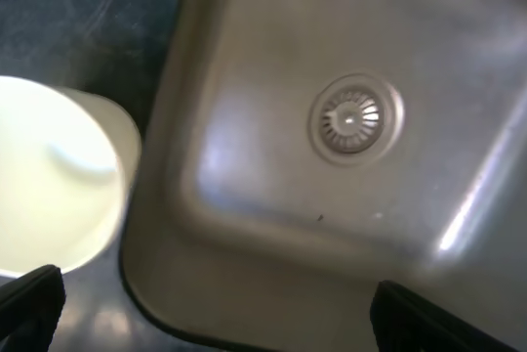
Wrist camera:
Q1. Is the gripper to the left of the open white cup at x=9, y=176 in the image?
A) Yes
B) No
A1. B

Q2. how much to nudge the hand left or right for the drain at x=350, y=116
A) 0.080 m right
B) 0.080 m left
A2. A

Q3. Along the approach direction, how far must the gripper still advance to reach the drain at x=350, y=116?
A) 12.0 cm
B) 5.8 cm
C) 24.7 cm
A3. A

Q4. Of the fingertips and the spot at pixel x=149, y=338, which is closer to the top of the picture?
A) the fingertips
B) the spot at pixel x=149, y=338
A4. A

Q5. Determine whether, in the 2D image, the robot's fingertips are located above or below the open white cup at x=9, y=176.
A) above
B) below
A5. B

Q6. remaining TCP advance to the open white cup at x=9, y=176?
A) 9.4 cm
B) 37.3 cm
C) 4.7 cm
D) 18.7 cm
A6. C

